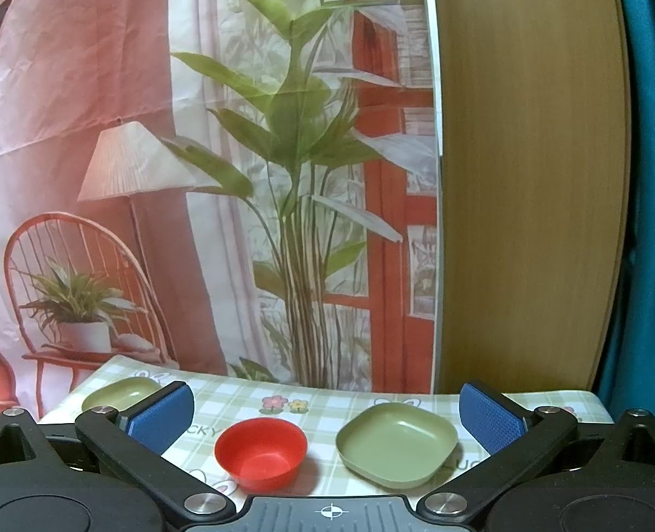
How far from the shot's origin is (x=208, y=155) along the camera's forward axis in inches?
23.46

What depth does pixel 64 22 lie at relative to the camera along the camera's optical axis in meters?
0.527

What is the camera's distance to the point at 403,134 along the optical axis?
1.809 ft

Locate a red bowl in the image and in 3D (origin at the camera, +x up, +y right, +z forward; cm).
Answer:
[260, 456], at (-25.2, -8.9, 50.2)

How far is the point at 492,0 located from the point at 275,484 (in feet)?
2.379

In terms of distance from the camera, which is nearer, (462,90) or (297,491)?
(297,491)

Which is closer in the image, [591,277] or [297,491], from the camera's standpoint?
[297,491]

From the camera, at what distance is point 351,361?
0.689 metres

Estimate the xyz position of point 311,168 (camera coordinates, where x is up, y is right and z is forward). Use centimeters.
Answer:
(14.1, -2.2, 58.6)

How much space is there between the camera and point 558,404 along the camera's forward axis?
56.4 centimetres

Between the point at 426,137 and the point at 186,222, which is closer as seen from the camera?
the point at 426,137

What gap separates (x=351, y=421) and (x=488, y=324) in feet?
0.897

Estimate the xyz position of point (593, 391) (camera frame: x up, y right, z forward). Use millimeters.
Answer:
(-216, 479, 601)

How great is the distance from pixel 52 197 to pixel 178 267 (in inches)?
11.63

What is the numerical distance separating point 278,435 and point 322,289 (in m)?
0.243

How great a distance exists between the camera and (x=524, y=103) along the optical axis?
1.705 feet

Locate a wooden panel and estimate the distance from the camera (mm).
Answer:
(526, 151), 539 mm

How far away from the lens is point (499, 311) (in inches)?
24.24

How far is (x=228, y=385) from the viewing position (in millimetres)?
692
